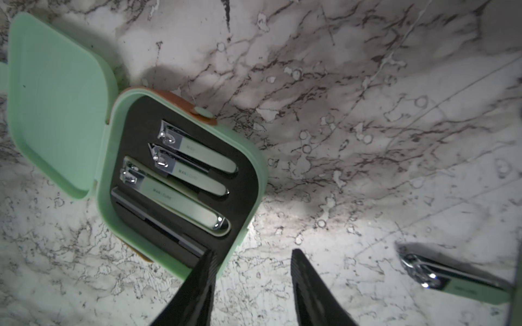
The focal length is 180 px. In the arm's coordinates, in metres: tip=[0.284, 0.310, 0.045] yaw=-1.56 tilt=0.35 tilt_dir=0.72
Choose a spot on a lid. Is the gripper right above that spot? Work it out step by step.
Lid: at (56, 107)
Where the gripper would land: (267, 225)
Gap right in the picture ≈ -0.174 m
Gap up in the picture ≈ 0.076 m
Picture right, in the arm's axes = (cos(yaw), sin(yaw)) = (cos(-1.56), sin(-1.56)) = (0.011, -1.000)
Picture up, in the arm's axes = (-sin(yaw), cos(yaw)) = (1.000, 0.011)
Move = gap right × picture right + gap up × picture up = -0.174 × (0.011, -1.000) + 0.076 × (1.000, 0.011) = (0.074, 0.175) m
Goal = tip + move = (0.284, 0.310) + (0.074, 0.175) = (0.358, 0.485) m
Distance to move = √(0.074² + 0.175²) = 0.190 m
Lined up (within 0.02 m)? 0.190 ≥ 0.02, so no
